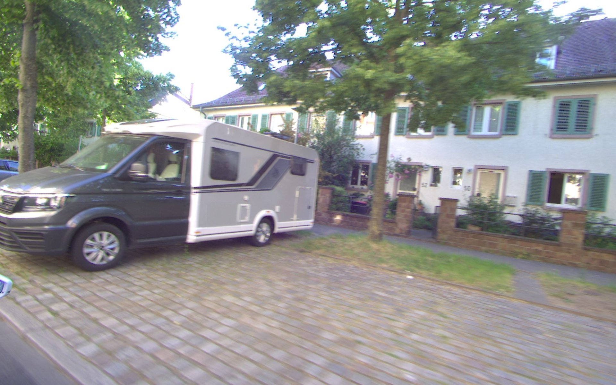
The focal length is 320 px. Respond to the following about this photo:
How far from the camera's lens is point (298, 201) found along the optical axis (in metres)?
8.77

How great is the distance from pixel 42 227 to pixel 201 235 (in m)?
2.43

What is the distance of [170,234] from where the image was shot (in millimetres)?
5616

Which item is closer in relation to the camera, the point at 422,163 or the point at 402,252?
the point at 402,252

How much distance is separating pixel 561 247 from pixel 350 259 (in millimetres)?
6712

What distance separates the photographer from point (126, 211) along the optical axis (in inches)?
193

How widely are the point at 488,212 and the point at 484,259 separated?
10.3ft

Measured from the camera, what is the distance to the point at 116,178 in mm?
4778

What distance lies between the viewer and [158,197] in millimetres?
5352

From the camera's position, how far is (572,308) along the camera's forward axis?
16.9ft

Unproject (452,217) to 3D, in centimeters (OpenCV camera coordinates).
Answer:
(483, 51, 1067)

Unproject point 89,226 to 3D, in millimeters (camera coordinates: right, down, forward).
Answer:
(-3352, 364, 4834)

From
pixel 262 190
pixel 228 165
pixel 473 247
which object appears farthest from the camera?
pixel 473 247

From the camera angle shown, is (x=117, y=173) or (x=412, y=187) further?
(x=412, y=187)

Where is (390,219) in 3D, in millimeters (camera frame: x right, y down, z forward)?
(3107, 689, 12160)

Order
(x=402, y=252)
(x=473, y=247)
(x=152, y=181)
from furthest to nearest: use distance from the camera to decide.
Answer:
(x=473, y=247)
(x=402, y=252)
(x=152, y=181)

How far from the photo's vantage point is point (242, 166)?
6823 millimetres

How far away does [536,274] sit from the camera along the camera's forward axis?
731cm

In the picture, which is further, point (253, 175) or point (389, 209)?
point (389, 209)

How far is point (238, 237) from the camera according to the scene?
6952mm

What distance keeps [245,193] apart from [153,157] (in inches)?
80.2

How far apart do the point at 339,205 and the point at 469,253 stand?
5.28 meters

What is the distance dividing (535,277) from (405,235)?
4754 millimetres
